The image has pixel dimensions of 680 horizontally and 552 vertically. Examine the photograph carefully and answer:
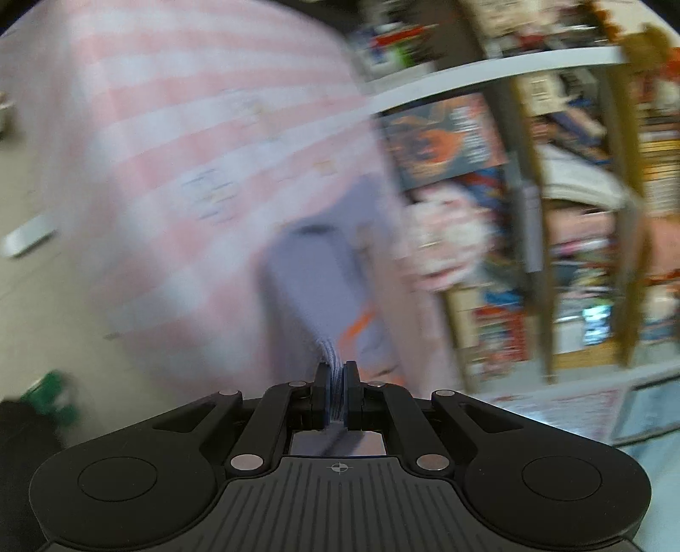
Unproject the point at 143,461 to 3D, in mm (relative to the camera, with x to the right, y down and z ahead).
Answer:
(-44, 37, 53)

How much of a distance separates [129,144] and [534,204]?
69.7 cm

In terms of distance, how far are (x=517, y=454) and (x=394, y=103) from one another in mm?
667

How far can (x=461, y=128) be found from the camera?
548mm

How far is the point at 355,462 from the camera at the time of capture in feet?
0.20

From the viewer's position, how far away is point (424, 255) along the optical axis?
0.66 metres

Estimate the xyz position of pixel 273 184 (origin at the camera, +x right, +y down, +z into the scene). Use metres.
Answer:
(-0.059, -0.095, 0.262)

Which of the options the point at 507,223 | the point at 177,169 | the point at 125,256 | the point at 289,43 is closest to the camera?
the point at 125,256

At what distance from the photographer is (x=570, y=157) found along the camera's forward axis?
0.55 m

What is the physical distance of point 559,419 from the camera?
4.053 ft

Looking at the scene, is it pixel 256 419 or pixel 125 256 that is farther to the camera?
pixel 125 256

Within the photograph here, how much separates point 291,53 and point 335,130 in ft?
0.42

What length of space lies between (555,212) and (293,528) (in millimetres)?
779

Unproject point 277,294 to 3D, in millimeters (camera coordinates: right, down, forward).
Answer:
(-50, 1, 244)

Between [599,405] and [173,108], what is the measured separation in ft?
5.81

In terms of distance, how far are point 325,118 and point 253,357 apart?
31.9 centimetres

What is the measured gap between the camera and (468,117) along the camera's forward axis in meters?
0.54

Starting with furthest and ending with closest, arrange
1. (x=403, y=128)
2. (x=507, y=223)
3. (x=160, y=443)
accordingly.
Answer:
(x=507, y=223)
(x=403, y=128)
(x=160, y=443)

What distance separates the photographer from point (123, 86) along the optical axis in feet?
0.43

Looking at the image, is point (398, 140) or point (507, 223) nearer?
point (398, 140)

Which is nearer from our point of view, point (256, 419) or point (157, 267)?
point (256, 419)

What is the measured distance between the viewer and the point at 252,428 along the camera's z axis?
0.07 meters

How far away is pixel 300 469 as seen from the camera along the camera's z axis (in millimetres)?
58
